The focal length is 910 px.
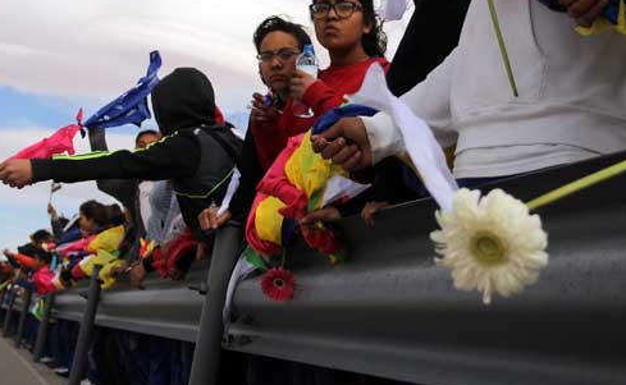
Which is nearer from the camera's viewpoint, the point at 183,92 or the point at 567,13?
the point at 567,13

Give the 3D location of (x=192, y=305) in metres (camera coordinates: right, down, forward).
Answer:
(-0.53, 0.49, 3.99)

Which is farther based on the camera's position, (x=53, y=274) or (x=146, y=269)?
(x=53, y=274)

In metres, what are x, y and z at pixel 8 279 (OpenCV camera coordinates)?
(-6.11, 1.75, 18.40)

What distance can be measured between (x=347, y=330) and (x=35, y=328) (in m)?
13.2

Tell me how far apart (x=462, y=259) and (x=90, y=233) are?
28.2 feet

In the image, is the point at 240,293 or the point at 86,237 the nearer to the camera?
the point at 240,293

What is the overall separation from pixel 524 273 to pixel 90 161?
317 centimetres

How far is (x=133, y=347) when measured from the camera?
5.77 meters

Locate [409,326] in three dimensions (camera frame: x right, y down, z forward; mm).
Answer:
(209, 292, 1968)

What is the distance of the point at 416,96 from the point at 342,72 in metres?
1.09

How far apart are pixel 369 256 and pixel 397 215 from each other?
0.75 feet

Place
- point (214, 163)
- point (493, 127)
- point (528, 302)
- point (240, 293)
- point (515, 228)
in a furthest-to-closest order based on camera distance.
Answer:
1. point (214, 163)
2. point (240, 293)
3. point (493, 127)
4. point (528, 302)
5. point (515, 228)

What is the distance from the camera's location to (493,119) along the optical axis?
195 cm

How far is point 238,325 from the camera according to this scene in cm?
320

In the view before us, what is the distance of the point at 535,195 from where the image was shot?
1.51 meters

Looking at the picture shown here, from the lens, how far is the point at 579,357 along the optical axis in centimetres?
144

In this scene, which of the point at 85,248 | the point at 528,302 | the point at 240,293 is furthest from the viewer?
the point at 85,248

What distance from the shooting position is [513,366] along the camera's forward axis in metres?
1.61

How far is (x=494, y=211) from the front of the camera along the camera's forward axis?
1160mm

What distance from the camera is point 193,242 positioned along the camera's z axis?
4399mm

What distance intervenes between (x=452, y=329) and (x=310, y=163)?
0.89 m

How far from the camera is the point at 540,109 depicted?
1.86 meters
